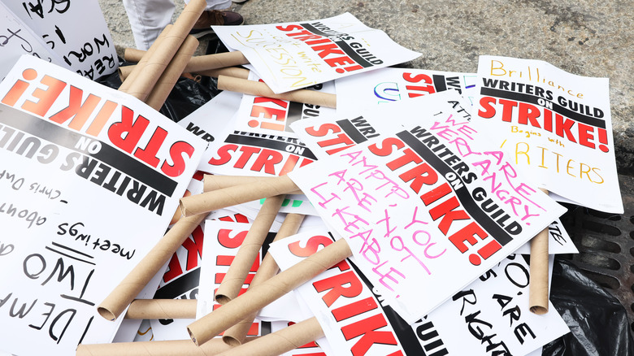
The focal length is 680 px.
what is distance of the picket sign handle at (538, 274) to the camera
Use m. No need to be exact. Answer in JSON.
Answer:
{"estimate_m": 1.41}
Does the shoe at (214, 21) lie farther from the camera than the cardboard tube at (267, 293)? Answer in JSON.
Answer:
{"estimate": true}
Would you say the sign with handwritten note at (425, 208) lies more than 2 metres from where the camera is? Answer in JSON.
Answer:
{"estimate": false}
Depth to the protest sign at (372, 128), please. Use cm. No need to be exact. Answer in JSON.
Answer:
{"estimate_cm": 170}
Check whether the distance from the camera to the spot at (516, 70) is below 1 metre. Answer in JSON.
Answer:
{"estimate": false}
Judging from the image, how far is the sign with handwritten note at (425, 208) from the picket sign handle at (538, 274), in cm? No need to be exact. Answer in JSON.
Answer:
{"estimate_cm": 27}
